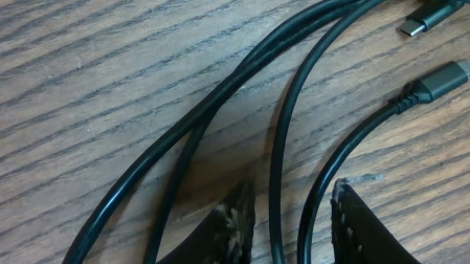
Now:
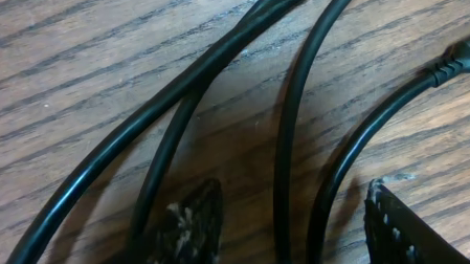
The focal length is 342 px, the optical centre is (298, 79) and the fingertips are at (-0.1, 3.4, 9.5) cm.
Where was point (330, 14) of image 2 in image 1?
[311, 58]
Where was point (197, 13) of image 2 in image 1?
[206, 57]
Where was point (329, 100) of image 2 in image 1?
[308, 124]
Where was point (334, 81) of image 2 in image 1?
[312, 109]
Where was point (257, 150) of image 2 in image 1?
[252, 163]
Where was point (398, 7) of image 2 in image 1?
[361, 52]
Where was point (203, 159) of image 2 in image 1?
[210, 171]
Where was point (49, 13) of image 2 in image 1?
[92, 57]
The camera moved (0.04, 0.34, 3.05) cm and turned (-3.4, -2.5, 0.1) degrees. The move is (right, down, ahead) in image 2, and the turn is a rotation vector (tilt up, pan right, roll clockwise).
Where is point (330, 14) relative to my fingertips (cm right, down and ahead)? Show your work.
Match in image 1: (311, 58)
Lens distortion: small
Without the rotation = (311, 58) rotated by (3.4, 2.5, -0.1) degrees = (326, 37)
Shift in y = 37 - 14 = 23 px
Pixels from centre = 37 - 79 = -42 px
Depth = (focal length * move down - pixels from centre * move ahead) / shift = (342 * 0.34 - (-42) * 3.05) / 23 = (116.28 - (-128.1)) / 23 = 244.38 / 23 = 10.6 cm
Right of the camera = (x - centre x) * depth / focal length = (330 - 298) * 10.6 / 342 = 1.0 cm
Down from the camera = (y - centre y) * depth / focal length = (14 - 79) * 10.6 / 342 = -2.0 cm
Offset = (right, down, depth) - fingertips = (1.0, -2.0, 10.6) - (-0.1, 3.4, 9.5) = (1.1, -5.4, 1.1) cm
Would closing now pinch that exact spot? no
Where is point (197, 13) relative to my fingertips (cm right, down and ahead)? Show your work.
Match in image 1: (206, 57)
Lens distortion: small
Without the rotation = (206, 57) rotated by (3.4, 2.5, -0.1) degrees = (221, 37)
Shift in x = 221 - 197 = 24 px
Pixels from centre = 221 - 298 = -77 px
Depth = (focal length * move right - pixels from centre * move ahead) / shift = (342 * 0.04 - (-77) * 3.05) / 24 = (13.68 - (-234.85)) / 24 = 248.53 / 24 = 10.4 cm
Right of the camera = (x - centre x) * depth / focal length = (197 - 298) * 10.4 / 342 = -3.1 cm
Down from the camera = (y - centre y) * depth / focal length = (13 - 79) * 10.4 / 342 = -2.0 cm
Offset = (right, down, depth) - fingertips = (-3.1, -2.0, 10.4) - (-0.1, 3.4, 9.5) = (-3.0, -5.4, 0.9) cm
Would closing now pinch that exact spot? no
